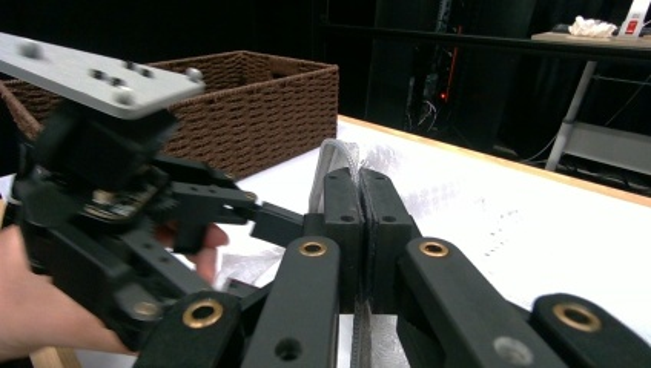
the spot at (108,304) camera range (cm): 12.1
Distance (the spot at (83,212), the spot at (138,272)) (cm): 3.4
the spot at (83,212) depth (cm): 13.7
